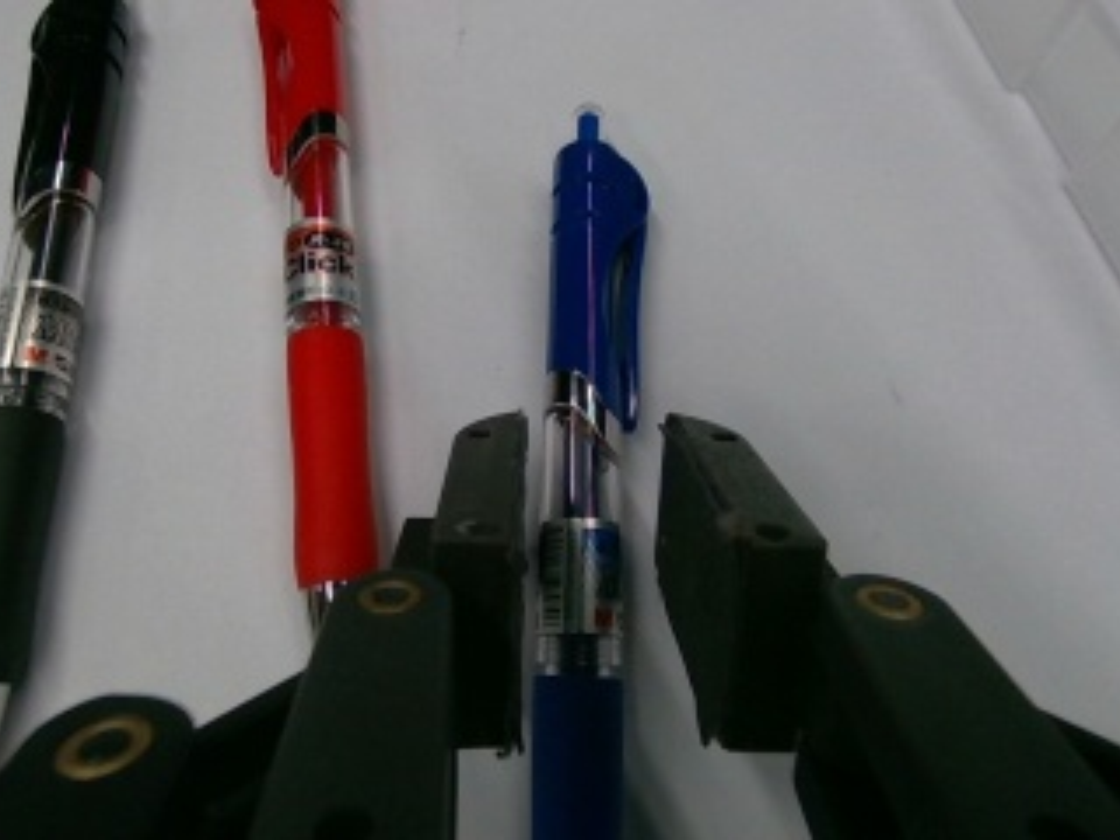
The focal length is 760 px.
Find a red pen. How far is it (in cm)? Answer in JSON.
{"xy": [320, 229], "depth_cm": 12.2}
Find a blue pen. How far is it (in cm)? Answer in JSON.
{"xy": [596, 236], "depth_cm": 12.3}
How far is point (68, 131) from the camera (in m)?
0.13
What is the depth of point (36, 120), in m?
0.13
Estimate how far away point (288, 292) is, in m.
0.12
